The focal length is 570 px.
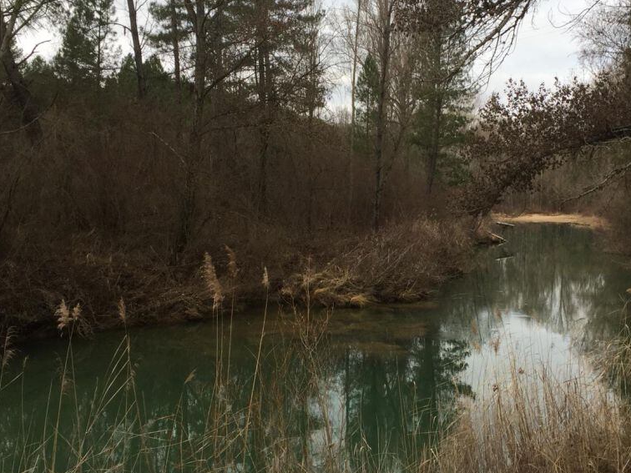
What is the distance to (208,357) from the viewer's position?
9900 mm

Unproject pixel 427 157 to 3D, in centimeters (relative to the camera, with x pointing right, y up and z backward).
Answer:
(619, 436, -3125)

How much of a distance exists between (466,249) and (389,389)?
12310 millimetres

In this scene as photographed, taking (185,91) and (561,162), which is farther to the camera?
(185,91)

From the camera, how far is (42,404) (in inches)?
313

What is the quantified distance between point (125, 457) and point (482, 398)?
2809 mm

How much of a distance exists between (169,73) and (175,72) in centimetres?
63

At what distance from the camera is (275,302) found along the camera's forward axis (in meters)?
13.4

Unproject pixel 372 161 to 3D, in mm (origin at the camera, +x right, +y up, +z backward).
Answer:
(2267, 2957, -22553)

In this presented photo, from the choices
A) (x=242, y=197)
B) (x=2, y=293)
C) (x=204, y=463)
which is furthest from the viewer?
(x=242, y=197)

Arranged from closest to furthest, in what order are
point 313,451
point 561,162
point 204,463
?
point 204,463
point 313,451
point 561,162

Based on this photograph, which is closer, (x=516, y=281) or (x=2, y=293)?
(x=2, y=293)

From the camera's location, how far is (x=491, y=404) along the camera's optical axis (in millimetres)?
4649

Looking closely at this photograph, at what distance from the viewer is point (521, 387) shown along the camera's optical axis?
4858mm

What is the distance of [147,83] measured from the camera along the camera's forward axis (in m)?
20.5

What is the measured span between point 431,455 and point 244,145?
51.1 feet

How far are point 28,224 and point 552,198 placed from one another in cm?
973

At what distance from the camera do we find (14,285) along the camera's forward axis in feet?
33.4

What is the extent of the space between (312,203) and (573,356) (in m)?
12.0

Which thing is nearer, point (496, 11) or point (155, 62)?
point (496, 11)

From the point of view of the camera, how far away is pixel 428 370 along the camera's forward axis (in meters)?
8.91

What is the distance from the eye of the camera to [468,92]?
7810 mm

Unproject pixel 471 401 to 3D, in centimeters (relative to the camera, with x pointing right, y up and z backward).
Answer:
(153, -162, -550)
